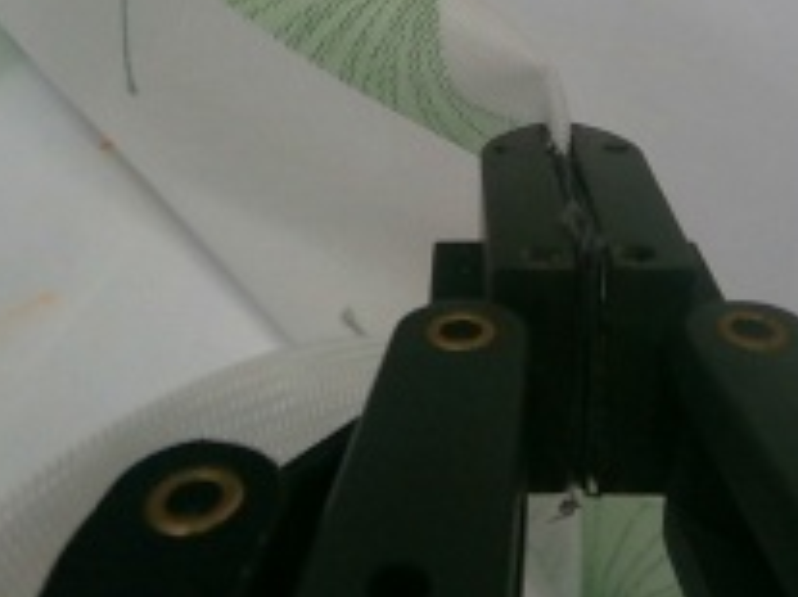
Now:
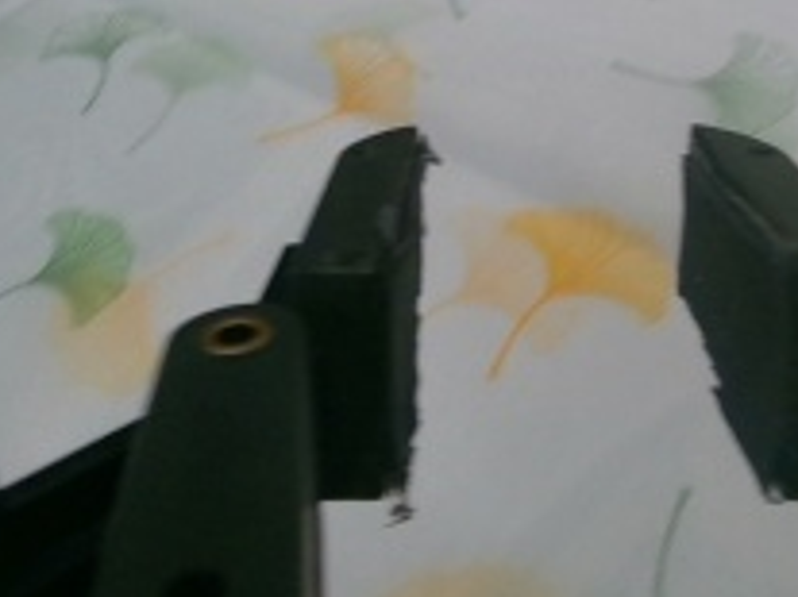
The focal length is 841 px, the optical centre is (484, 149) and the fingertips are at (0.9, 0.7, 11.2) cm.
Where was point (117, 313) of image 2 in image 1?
out of view
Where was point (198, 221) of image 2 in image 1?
[8, 274]
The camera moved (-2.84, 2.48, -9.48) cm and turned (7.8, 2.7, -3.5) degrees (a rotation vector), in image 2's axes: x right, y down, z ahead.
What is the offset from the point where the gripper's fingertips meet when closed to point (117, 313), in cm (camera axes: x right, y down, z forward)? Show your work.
Same point in image 1: out of view, so can't triangulate
Depth ≈ 26.2 cm
Right of the camera = (x - centre x) · depth / focal length = (117 - 484) · 26.2 / 841 = -11.4 cm
Down from the camera = (y - centre y) · depth / focal length = (313 - 149) · 26.2 / 841 = 5.1 cm
From the fingertips = (right, down, depth) - fingertips = (-11.4, 5.1, 26.2) - (0.9, 0.7, 11.2) = (-12.3, 4.4, 15.0) cm
Would closing now pinch that exact spot? no
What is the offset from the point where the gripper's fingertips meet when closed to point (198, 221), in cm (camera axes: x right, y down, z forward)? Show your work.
Same point in image 1: (8, 274)
Lens distortion: small
Without the rotation = (8, 274) rotated by (-7.8, -2.7, 3.5) degrees = (-71, 367)
Shift in x = -71 - 198 = -269 px
Pixels from centre = -71 - 484 = -555 px
Depth = (focal length · move right - pixels from centre · move ahead) / shift = (841 · (-2.84) - (-555) · (-9.48)) / (-269) = (-2388.44 - 5261.4) / (-269) = -7649.84 / (-269) = 28.4 cm
Right of the camera = (x - centre x) · depth / focal length = (198 - 484) · 28.4 / 841 = -9.7 cm
Down from the camera = (y - centre y) · depth / focal length = (221 - 149) · 28.4 / 841 = 2.4 cm
From the fingertips = (right, down, depth) - fingertips = (-9.7, 2.4, 28.4) - (0.9, 0.7, 11.2) = (-10.6, 1.7, 17.2) cm
Would closing now pinch that exact spot? no
